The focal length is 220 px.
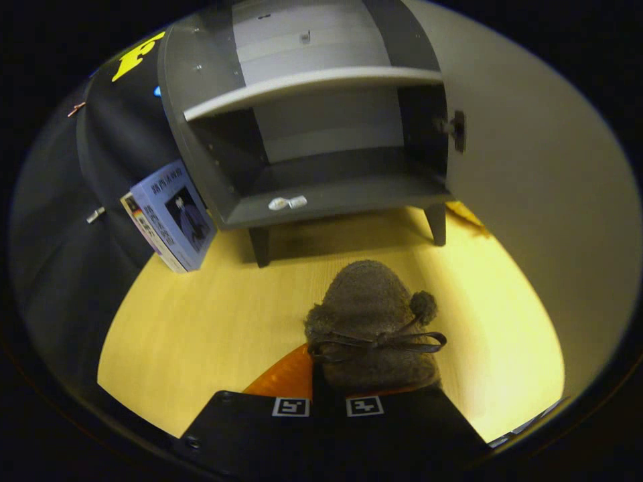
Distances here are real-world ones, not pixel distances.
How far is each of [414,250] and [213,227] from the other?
0.478 metres

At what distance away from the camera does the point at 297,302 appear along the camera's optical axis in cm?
31.8

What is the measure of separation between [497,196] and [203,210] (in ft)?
1.876

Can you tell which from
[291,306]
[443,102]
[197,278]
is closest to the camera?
[443,102]

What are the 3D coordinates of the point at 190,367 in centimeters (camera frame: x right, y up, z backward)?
(-20.3, -21.7, -23.5)

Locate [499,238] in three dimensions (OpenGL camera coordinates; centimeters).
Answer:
(16.1, 0.5, -15.1)

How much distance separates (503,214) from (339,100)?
16.91 inches

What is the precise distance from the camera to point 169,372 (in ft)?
0.736

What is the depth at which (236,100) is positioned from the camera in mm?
196

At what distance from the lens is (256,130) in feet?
1.442

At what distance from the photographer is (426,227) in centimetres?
40.5

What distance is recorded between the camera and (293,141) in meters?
0.475

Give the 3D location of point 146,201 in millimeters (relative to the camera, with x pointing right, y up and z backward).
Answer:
(-319, 87, -300)

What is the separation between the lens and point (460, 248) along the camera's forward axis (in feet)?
1.130

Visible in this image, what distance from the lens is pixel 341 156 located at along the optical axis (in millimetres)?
450

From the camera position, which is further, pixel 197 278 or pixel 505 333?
pixel 197 278

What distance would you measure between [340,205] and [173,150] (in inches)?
26.06

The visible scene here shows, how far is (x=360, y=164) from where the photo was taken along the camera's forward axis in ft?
1.276

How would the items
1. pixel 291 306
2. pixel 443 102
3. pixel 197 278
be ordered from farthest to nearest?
pixel 197 278
pixel 291 306
pixel 443 102

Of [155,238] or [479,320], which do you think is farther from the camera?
[155,238]

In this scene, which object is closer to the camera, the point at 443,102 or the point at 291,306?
the point at 443,102

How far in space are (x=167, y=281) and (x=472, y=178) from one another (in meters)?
0.594

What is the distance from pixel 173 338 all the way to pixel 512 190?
50.8 centimetres
